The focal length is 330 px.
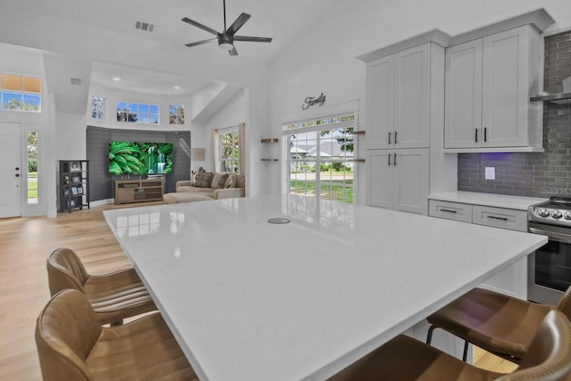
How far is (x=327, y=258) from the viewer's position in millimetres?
1130

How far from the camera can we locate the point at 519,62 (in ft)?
9.35

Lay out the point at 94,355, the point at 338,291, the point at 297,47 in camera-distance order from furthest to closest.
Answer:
the point at 297,47 → the point at 94,355 → the point at 338,291

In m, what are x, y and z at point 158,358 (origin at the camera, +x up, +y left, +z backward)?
(-0.52, 0.39, -1.02)

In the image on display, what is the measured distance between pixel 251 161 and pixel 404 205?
383cm

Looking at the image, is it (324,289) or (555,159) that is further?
(555,159)

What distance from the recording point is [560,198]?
2.90 m

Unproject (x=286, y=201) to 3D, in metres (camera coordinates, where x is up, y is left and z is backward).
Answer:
(-0.09, -0.01, -2.60)

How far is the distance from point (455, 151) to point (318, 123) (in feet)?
8.90

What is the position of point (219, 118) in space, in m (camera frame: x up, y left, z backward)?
(2.05, 1.88, -9.45)

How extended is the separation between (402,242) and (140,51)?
5.40m

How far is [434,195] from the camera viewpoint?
10.8ft

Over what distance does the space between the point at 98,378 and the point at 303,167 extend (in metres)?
5.31

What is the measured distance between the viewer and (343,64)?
504 centimetres

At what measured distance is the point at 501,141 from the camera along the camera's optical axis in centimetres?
298

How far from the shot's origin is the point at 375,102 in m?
3.79

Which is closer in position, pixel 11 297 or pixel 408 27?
pixel 11 297

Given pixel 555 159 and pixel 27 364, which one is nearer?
pixel 27 364

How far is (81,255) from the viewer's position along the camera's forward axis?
170 inches

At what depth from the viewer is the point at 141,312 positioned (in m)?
1.40

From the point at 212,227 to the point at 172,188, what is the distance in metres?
9.28

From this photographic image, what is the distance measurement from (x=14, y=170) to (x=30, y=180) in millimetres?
348

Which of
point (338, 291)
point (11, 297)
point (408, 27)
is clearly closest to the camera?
point (338, 291)
